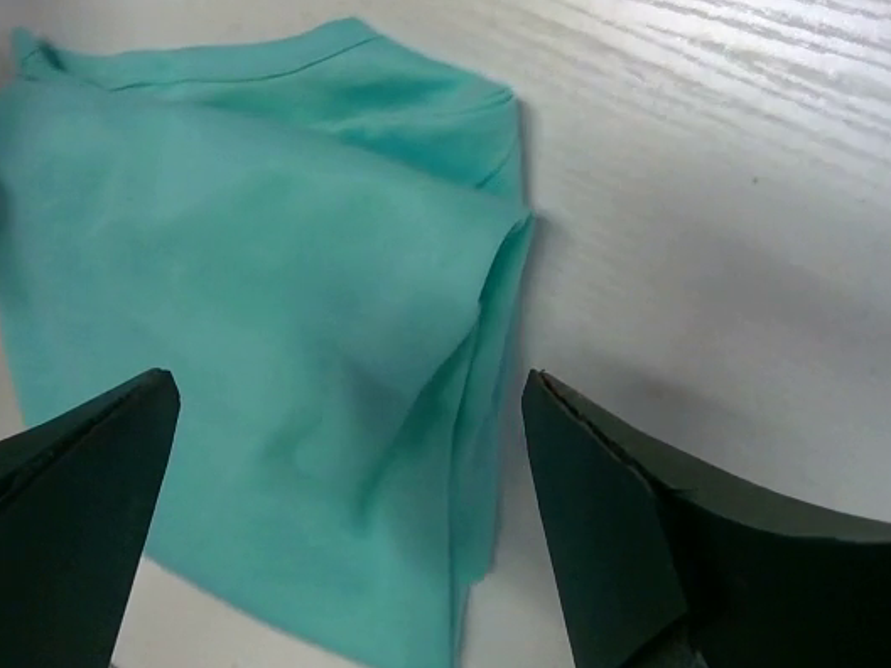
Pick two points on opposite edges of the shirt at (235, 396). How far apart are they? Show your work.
Actual span ~ 23.1 cm
Opposite edges: (215, 596), (271, 40)
Span in pixels = sqrt((271 - 215)**2 + (596 - 40)**2) = 559 px
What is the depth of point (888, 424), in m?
0.175
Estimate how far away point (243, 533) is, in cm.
27.0
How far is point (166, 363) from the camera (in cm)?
26.5
